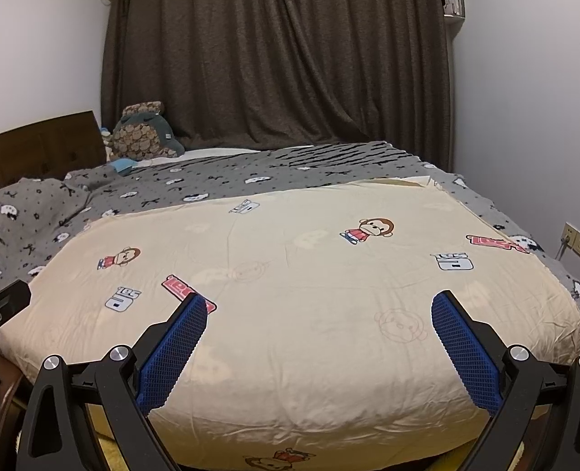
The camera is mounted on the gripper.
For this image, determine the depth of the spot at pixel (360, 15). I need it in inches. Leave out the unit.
53.5

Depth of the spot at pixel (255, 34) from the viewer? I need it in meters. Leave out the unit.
1.421

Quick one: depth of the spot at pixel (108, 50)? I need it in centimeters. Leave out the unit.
142.3

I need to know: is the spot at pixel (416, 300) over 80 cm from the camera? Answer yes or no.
No.

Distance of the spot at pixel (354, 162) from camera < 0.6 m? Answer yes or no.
No.

